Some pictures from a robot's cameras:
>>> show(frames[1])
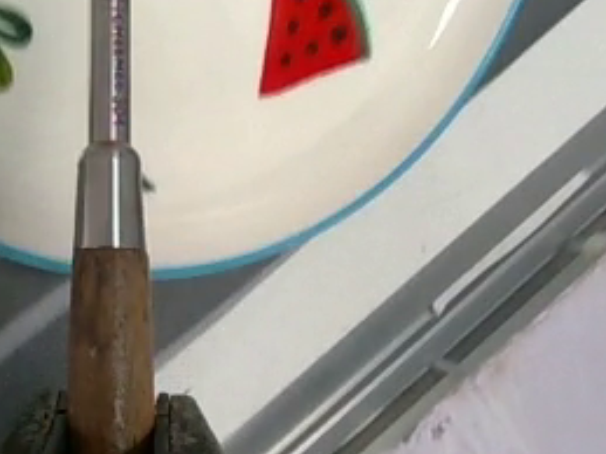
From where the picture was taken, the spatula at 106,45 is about fourteen centimetres away.
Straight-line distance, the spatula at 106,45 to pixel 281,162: ten centimetres.
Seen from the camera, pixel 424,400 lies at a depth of thirty centimetres.
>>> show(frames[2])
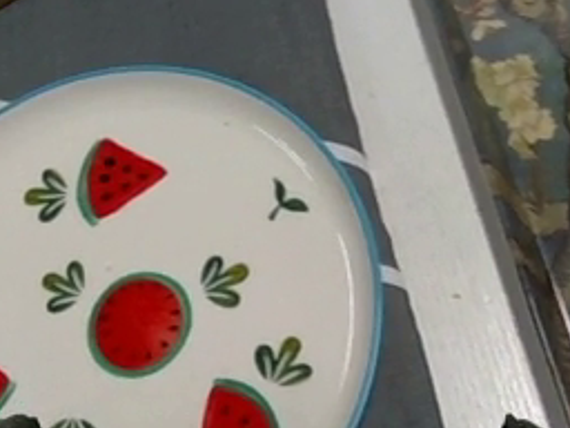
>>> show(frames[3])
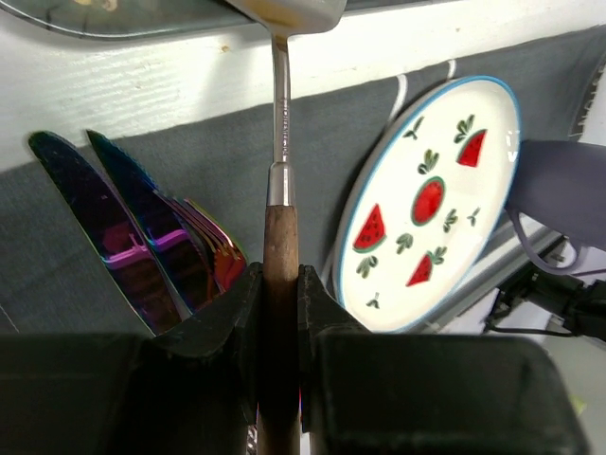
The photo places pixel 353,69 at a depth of twenty centimetres.
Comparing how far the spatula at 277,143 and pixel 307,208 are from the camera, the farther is pixel 307,208.
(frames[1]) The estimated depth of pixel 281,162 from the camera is twenty-four centimetres.
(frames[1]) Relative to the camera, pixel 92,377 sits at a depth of twelve centimetres.
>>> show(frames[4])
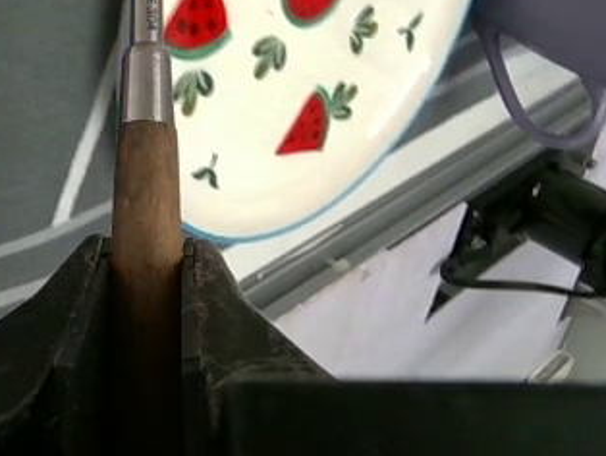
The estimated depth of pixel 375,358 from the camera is fifty-nine centimetres.
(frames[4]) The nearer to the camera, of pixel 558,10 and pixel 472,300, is pixel 558,10.
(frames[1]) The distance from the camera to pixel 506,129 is twenty-nine centimetres.
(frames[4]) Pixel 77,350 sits nine centimetres from the camera.
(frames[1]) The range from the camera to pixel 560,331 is thirty-two centimetres.
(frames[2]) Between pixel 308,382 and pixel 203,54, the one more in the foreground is pixel 308,382.
